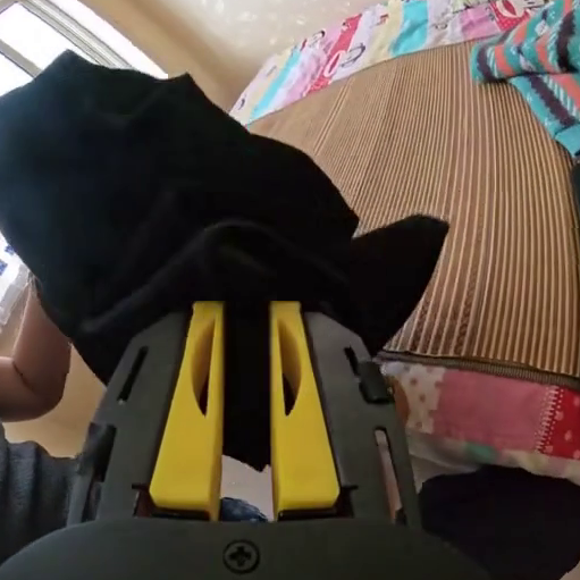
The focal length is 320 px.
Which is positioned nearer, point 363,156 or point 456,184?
point 456,184

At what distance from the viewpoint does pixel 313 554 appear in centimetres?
4.2

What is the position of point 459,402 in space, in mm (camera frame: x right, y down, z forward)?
(202, 126, 334)

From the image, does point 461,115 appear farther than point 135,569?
Yes

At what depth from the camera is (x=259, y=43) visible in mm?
1862

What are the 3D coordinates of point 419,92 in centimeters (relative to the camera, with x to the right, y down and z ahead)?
(35.5, -51.8, 72.5)

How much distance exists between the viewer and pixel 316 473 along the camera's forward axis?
0.204ft

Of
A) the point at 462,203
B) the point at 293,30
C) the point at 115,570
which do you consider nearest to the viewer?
the point at 115,570

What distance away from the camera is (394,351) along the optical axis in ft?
1.380

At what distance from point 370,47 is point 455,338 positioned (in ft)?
4.150

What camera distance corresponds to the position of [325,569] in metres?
0.040

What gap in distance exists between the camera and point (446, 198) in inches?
20.29

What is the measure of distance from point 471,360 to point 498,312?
0.244 ft

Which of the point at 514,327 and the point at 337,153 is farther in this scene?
the point at 337,153

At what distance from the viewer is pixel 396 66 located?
86.0 centimetres

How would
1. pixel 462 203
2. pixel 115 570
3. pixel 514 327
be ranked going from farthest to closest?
pixel 462 203 → pixel 514 327 → pixel 115 570

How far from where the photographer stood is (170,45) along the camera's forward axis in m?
1.926

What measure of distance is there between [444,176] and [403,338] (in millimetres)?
328

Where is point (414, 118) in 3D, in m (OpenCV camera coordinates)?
(0.307, -0.407, 0.680)

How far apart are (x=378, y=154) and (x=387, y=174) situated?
0.081m

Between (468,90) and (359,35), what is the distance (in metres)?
0.963

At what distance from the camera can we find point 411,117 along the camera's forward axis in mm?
689

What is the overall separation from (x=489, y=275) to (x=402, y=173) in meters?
0.309
